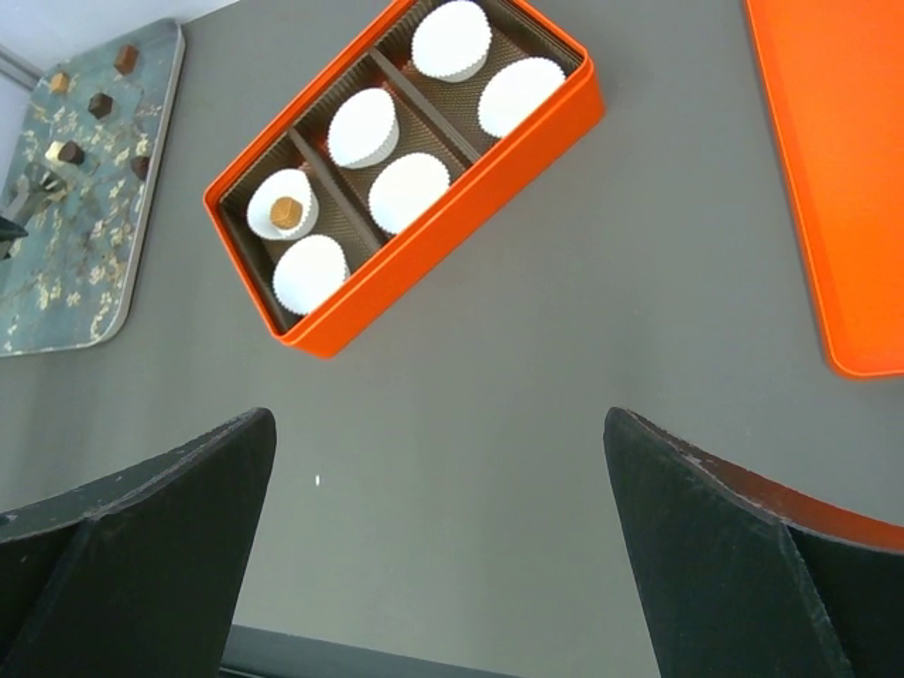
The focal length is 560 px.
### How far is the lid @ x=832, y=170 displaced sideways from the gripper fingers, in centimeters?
Right: 25.3 centimeters.

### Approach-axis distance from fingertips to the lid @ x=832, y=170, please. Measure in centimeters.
Approx. 23.5 centimeters.

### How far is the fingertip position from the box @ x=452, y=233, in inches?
Approx. 12.3 inches.

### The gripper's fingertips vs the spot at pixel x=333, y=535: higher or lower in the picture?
Higher.

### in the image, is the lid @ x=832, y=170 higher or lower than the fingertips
Higher.

